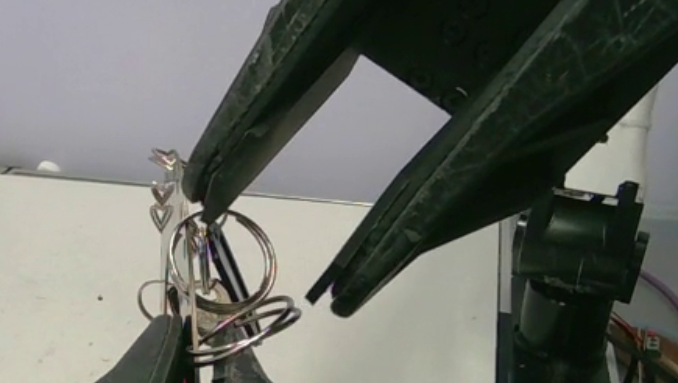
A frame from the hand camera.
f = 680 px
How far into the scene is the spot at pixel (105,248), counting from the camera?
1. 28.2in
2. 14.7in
1.
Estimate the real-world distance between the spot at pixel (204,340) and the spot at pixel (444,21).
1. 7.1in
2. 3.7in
2.
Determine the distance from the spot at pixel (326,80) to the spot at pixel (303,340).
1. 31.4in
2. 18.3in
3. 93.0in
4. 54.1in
2.
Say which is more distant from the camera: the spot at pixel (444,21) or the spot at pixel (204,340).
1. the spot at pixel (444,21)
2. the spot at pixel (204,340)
1.
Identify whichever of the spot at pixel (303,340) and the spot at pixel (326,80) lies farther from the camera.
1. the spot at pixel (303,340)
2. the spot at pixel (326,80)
1.
